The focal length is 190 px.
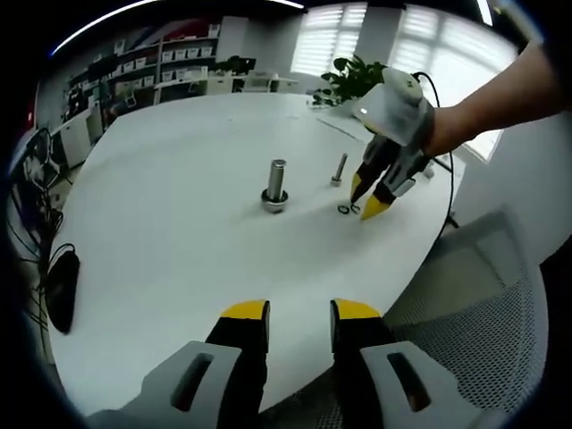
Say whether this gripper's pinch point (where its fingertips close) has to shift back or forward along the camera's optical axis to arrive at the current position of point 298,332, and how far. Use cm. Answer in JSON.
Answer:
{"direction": "forward", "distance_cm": 2.6}

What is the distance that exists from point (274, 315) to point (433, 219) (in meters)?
0.370

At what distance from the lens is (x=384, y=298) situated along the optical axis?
187mm

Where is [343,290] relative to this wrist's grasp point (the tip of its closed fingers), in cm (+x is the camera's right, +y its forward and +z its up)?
(5.4, 6.4, -2.8)

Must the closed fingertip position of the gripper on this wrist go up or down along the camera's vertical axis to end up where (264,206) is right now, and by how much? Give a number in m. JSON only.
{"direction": "up", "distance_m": 0.065}

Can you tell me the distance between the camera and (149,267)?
15.8 cm

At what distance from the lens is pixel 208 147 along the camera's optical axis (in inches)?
14.30

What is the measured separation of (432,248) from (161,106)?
3.764 feet

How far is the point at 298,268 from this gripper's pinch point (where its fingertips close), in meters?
0.077

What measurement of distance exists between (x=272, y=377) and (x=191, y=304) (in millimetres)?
99

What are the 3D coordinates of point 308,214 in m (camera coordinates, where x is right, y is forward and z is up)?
(0.018, 0.264, 0.004)

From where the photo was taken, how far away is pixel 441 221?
1.091 ft

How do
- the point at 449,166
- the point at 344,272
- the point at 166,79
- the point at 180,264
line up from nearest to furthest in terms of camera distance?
the point at 180,264, the point at 344,272, the point at 449,166, the point at 166,79

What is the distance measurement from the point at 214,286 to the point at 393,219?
287 millimetres

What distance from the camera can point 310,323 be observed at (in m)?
0.158

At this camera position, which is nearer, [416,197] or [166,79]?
[416,197]

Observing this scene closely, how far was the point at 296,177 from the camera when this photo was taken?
32.6cm

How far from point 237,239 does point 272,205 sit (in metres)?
0.063

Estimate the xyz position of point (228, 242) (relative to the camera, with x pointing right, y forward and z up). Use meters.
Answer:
(-0.077, 0.207, -0.029)

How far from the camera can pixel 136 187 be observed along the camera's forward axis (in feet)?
0.782

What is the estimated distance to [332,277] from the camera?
0.653ft

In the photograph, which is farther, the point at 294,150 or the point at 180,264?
the point at 294,150

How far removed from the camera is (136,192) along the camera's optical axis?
229mm

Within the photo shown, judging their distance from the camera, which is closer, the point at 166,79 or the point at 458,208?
the point at 458,208

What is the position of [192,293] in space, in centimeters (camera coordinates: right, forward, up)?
(-10.1, 15.4, -7.4)

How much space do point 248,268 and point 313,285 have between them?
7.0cm

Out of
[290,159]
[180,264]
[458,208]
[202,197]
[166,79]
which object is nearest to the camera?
[180,264]
